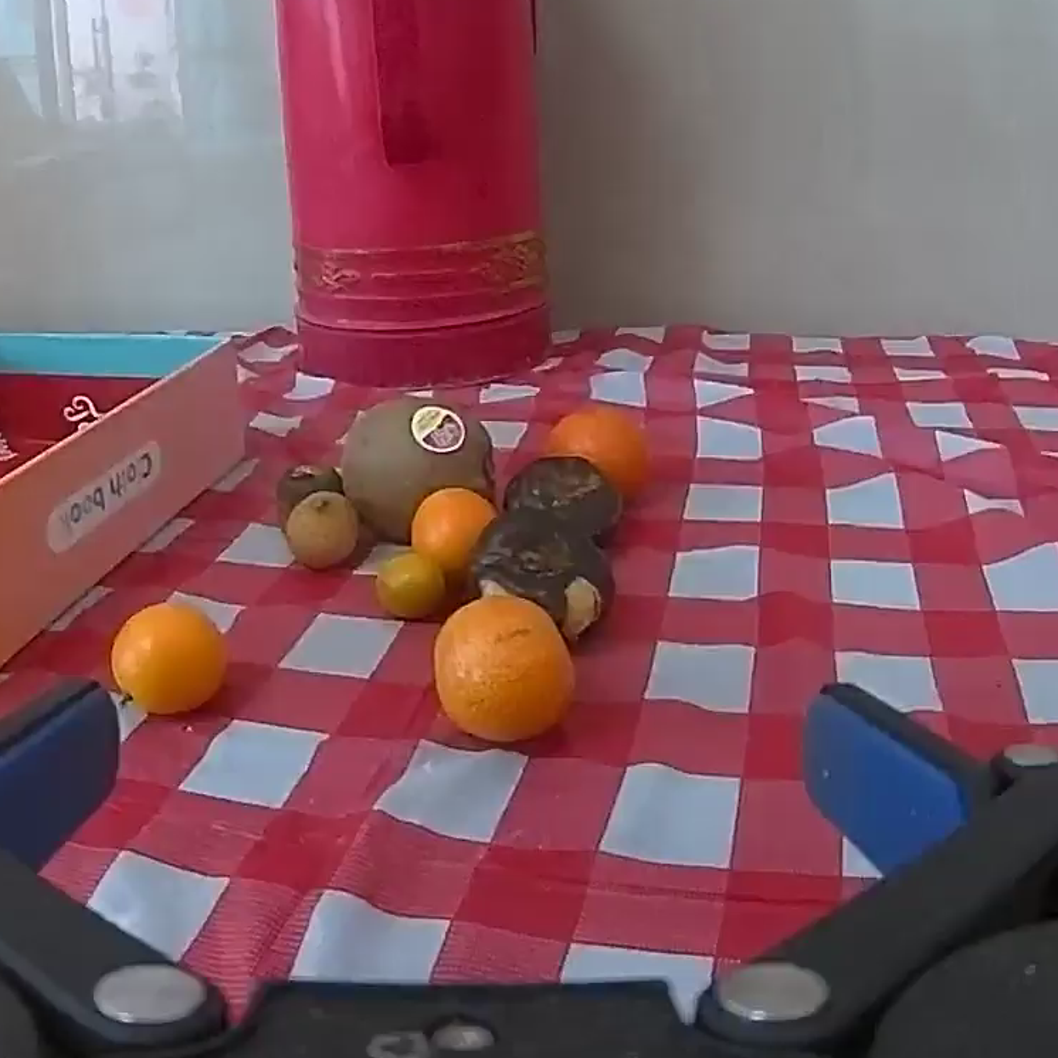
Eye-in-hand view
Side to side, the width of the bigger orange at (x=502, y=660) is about 35 mm.
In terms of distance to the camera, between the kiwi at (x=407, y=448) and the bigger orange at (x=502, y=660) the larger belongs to the kiwi.
